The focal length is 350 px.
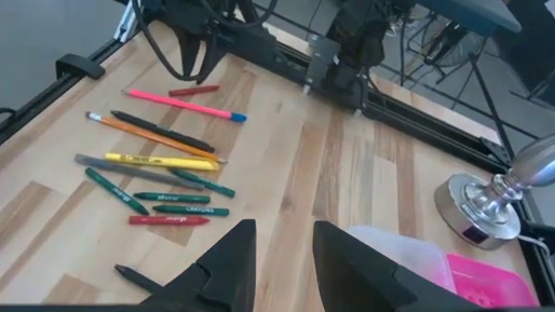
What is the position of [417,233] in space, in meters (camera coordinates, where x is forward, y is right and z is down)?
(0.518, 0.202, 0.113)

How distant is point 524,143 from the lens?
3111mm

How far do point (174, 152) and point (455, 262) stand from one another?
0.40m

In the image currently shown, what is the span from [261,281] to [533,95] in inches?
171.81

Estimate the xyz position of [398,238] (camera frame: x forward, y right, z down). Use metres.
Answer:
(0.445, 0.151, 0.103)

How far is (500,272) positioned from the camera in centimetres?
48.1

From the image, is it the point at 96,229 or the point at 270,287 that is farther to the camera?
the point at 270,287

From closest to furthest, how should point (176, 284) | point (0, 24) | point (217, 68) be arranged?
1. point (176, 284)
2. point (217, 68)
3. point (0, 24)

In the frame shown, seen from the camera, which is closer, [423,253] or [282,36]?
[423,253]

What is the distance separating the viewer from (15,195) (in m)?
0.33

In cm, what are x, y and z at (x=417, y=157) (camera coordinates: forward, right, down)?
(65.3, 25.2, 0.2)

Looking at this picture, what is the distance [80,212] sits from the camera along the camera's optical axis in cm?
34.7

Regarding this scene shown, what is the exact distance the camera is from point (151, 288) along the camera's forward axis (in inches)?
12.57

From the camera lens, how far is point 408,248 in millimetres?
447

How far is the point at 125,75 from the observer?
1.680 feet

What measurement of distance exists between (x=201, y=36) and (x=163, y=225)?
0.815 ft

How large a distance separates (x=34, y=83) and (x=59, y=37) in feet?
1.30

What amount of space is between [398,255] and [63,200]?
0.40 meters

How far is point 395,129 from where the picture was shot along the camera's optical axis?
2.269 feet

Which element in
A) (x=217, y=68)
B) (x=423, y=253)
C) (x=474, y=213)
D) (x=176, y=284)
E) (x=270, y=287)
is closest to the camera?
(x=176, y=284)

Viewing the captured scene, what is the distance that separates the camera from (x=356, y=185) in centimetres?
54.0

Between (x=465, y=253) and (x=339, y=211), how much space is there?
20.8cm
